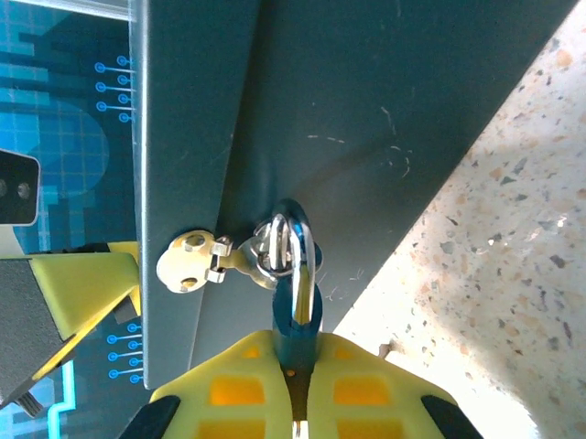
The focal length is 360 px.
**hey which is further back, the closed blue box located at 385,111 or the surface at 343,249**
the surface at 343,249

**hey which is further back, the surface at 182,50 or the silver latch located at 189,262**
the silver latch located at 189,262

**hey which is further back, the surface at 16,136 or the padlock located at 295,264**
the surface at 16,136

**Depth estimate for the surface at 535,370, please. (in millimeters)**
approx. 75 mm

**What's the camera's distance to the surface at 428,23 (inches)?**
approx. 2.4 in

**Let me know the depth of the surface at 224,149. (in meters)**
approx. 0.068 m

